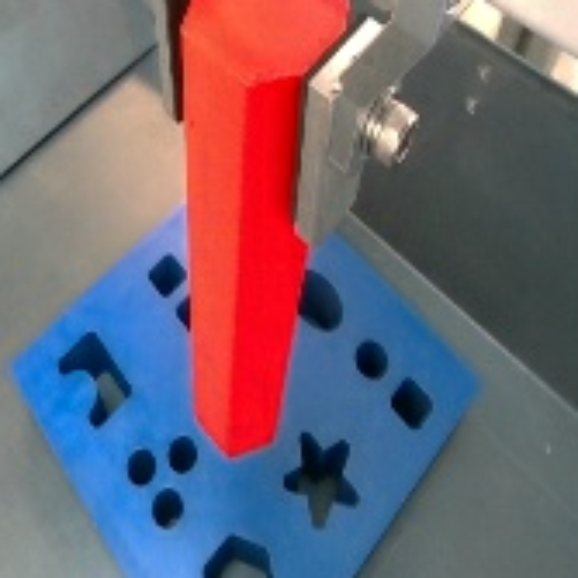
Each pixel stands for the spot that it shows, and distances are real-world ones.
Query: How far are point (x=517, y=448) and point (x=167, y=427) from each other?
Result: My estimate is 253mm.
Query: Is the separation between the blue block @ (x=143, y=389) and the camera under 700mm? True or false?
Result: true
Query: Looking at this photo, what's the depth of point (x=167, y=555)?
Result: 317mm or so.
